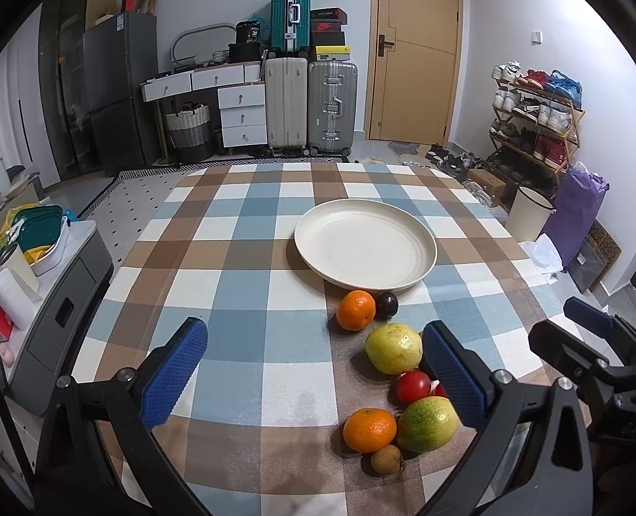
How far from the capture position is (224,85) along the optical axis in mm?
1425

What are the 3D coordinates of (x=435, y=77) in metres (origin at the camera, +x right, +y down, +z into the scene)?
(1.134, -1.706, 1.820)

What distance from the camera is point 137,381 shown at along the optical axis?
0.196ft

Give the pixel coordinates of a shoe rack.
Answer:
(534, 113)

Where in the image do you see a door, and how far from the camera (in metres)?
[417,63], 1.735 metres

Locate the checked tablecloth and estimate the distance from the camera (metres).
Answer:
[246,251], 0.352 metres

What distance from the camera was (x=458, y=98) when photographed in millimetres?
1948

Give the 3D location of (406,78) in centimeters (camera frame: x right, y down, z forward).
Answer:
(82.6, -164.2, 184.4)

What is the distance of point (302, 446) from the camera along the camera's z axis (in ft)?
0.56

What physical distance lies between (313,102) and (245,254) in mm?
1647

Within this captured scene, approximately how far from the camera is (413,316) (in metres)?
0.28

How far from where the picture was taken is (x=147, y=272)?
12.15 inches

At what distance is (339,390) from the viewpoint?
0.21 m

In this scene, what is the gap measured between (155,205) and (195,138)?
0.70 meters

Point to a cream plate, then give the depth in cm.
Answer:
(365, 243), 36.8 cm

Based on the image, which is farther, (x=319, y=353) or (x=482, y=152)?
(x=482, y=152)

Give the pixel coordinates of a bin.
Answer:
(528, 214)

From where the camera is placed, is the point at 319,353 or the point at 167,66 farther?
the point at 167,66

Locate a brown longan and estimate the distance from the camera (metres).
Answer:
[387, 459], 0.145 metres

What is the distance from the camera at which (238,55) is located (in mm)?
1322

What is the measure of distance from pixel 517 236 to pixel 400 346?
4.466 feet

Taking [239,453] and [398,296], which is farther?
[398,296]

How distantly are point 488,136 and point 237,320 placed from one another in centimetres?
240.7
